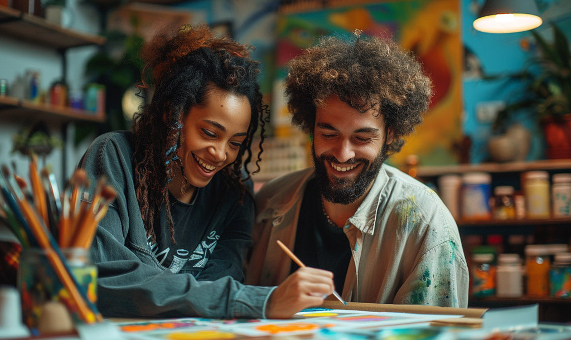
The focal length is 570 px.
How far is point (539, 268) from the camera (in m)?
3.213
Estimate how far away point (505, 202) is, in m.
3.396
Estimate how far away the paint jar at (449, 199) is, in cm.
353.1
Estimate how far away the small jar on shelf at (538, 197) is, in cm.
329.3
